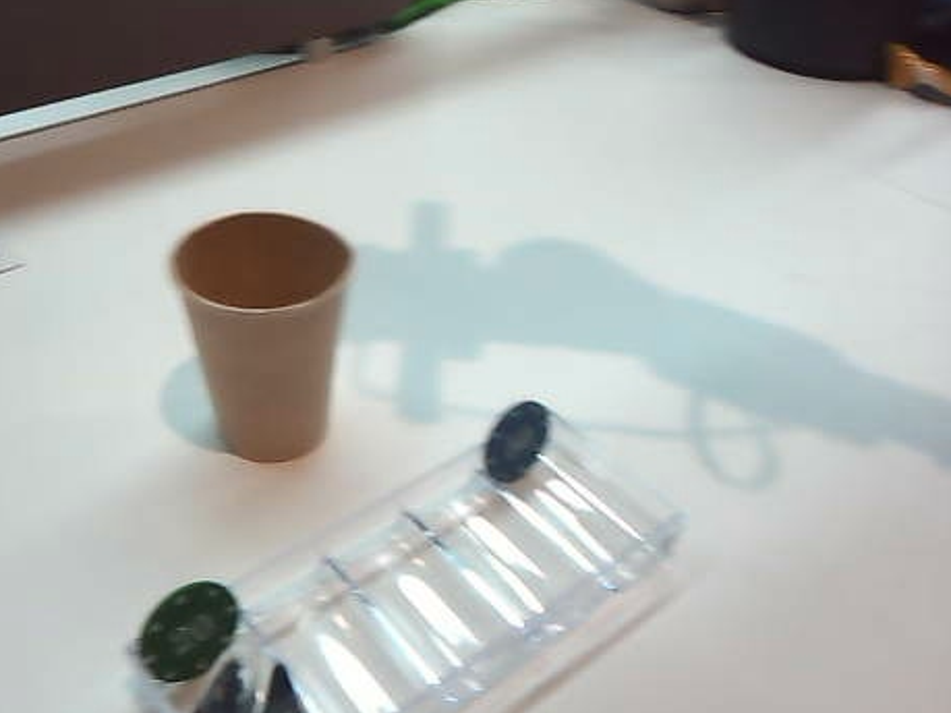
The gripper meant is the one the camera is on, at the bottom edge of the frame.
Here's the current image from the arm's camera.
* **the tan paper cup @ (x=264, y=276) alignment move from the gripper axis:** left 29 millimeters, down 106 millimeters
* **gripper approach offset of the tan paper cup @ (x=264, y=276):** 315 millimeters
